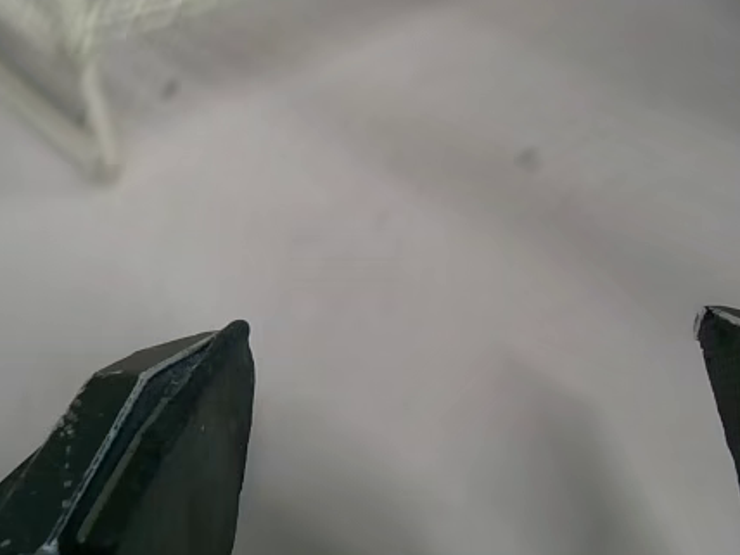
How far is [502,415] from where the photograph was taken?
122 millimetres

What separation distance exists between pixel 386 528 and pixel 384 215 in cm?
7.6

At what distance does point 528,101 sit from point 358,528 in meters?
0.141

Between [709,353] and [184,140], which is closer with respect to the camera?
[709,353]

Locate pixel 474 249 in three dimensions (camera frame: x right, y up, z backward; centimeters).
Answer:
(2.4, 0.6, -15.3)

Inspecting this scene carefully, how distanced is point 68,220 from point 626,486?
12.4 cm

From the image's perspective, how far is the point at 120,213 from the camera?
0.501 feet

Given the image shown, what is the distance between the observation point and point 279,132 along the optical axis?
180mm

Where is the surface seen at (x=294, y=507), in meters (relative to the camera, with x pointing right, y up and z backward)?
(-0.011, -0.036, -0.105)

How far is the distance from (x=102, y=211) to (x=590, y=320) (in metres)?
0.108

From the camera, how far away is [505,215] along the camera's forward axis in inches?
6.39

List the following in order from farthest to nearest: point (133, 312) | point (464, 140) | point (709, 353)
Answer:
1. point (464, 140)
2. point (133, 312)
3. point (709, 353)

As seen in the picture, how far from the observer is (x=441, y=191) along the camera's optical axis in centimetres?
16.7

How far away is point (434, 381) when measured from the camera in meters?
0.127

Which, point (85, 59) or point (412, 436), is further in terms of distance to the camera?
point (85, 59)

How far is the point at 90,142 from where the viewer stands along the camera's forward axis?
0.556ft

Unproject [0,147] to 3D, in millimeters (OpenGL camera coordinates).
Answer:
(-87, 31, -166)

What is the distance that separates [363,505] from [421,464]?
13 millimetres

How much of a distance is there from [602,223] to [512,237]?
24 millimetres

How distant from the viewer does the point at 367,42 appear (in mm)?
217

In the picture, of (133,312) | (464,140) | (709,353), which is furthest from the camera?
(464,140)

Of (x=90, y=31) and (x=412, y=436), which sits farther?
(x=90, y=31)

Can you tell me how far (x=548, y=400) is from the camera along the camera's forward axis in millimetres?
124
